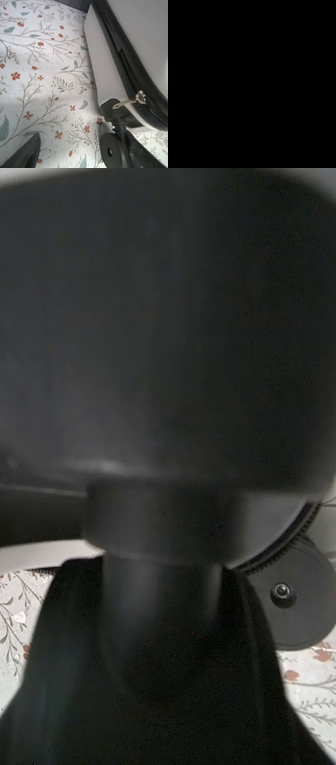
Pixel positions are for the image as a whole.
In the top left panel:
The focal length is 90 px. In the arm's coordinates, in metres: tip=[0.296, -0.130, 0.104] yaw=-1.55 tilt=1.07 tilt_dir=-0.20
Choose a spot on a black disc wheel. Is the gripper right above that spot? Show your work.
Black disc wheel: pixel (108, 151)
Going straight down, the gripper lands at: (61, 142)
Offset right in the picture ≈ 0.079 m
Offset up in the picture ≈ -0.013 m
Picture right, in the arm's axes = (cos(yaw), sin(yaw)) = (cos(-1.55), sin(-1.55)) = (0.021, -1.000)
Picture up, in the arm's axes = (-sin(yaw), cos(yaw)) = (1.000, 0.021)
Move = offset right · picture right + offset up · picture up = 0.079 · (0.021, -1.000) + (-0.013) · (1.000, 0.021) = (-0.011, -0.079) m
Target = tip + move = (0.296, -0.130) + (-0.011, -0.079) = (0.285, -0.209) m
Distance to move = √((-0.011)² + (-0.079)²) = 0.080 m
Lined up (within 0.02 m)? 0.080 ≥ 0.02, so no
